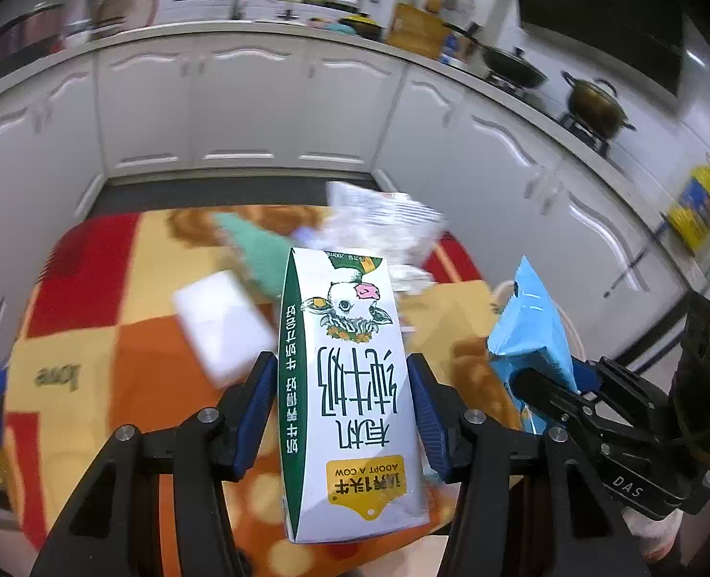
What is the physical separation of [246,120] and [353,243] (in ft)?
3.785

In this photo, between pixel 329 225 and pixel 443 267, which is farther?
pixel 443 267

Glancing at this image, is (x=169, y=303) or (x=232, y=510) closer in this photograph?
(x=232, y=510)

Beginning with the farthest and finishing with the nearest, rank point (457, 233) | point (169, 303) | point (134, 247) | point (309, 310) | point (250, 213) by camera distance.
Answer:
point (457, 233), point (250, 213), point (134, 247), point (169, 303), point (309, 310)

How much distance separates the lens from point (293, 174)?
138.5 cm

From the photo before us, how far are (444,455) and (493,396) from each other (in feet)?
0.802

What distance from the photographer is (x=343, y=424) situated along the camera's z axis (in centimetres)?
9.3

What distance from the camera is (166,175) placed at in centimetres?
112.1

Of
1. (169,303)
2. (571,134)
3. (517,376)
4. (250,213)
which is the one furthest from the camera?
(571,134)

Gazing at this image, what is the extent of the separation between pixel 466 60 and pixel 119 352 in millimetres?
1801

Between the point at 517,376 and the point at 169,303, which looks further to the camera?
the point at 169,303

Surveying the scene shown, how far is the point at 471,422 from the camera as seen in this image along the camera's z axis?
76mm

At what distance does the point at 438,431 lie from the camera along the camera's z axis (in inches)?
3.02

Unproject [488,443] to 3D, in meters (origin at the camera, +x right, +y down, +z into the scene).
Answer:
(0.037, 0.042, 0.066)

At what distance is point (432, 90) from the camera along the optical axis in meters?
0.968

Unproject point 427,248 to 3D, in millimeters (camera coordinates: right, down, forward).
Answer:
(86, -47, 338)

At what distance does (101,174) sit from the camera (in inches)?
35.46

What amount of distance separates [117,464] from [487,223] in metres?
0.964

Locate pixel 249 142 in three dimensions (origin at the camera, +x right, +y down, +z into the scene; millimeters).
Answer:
(-478, -673, 1177)

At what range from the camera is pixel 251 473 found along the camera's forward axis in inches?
6.75

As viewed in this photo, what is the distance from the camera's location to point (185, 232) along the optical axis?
0.985 feet

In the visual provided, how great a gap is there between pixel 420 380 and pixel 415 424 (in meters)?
0.017

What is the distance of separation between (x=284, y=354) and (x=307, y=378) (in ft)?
0.056
